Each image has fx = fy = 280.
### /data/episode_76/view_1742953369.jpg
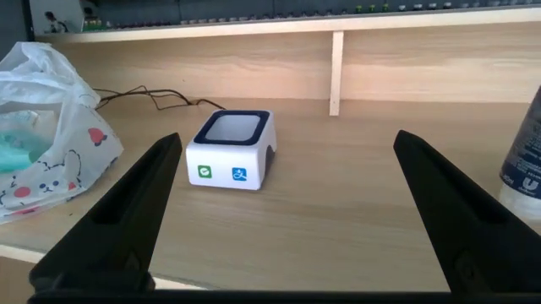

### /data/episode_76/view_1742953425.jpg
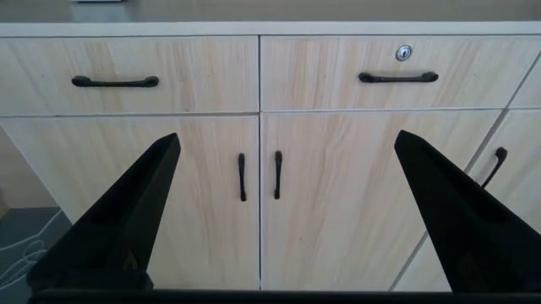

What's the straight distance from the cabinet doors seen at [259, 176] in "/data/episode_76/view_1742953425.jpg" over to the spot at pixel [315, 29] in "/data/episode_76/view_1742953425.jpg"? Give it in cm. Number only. 32.3
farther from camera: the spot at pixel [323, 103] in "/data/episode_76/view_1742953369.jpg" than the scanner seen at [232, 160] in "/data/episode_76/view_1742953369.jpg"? yes
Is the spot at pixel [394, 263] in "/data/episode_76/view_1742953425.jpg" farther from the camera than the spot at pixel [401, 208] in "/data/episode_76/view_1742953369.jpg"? yes
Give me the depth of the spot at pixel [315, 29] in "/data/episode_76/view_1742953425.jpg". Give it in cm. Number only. 40.1
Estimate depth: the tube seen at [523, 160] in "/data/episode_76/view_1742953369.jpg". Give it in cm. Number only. 28.0
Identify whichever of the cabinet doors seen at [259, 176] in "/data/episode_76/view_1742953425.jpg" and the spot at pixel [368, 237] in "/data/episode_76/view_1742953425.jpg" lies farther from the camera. spot at pixel [368, 237] in "/data/episode_76/view_1742953425.jpg"
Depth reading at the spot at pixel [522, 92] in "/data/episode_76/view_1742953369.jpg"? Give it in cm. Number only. 55.8
